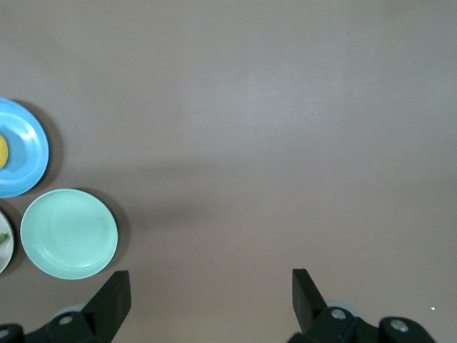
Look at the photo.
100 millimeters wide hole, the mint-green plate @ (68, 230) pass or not no
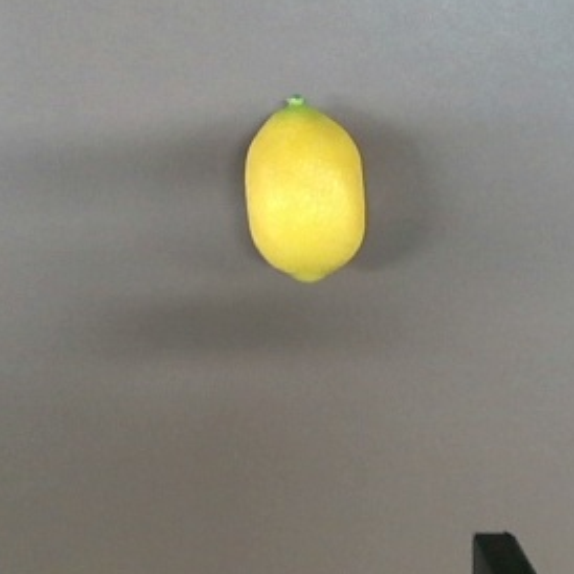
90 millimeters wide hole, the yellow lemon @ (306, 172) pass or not yes
